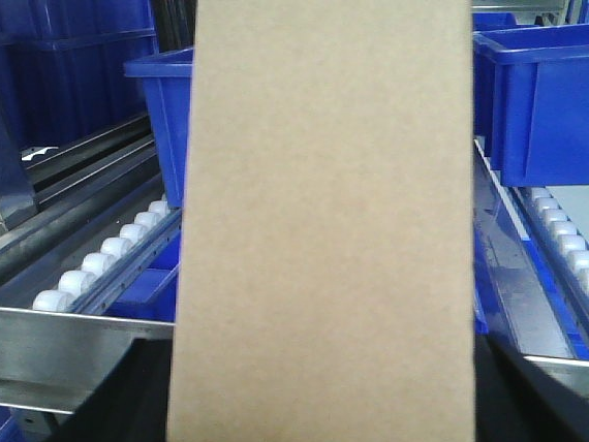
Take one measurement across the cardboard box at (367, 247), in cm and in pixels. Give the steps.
True span ~ 4.8 cm
Edges: (182, 247), (471, 247)
Apparent span = 471 - 182 = 289 px
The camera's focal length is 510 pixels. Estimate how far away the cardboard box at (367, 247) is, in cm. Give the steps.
Distance from the camera = focal length * true span / apparent span = 510 * 4.8 / 289 = 8.5 cm
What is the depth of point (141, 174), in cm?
72.0
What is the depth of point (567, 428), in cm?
7.3
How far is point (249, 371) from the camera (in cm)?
8.5
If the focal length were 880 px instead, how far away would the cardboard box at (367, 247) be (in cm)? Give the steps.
Distance from the camera = focal length * true span / apparent span = 880 * 4.8 / 289 = 14.6 cm
